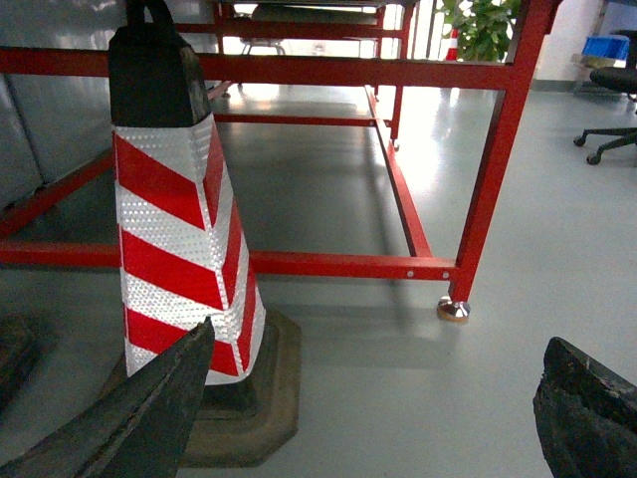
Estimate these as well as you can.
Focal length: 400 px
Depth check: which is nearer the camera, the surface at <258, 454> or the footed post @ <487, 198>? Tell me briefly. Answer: The surface at <258, 454>, I think.
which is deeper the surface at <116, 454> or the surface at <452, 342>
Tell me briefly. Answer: That would be the surface at <452, 342>.
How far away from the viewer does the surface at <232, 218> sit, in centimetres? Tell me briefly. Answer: It's about 61.4 cm away.
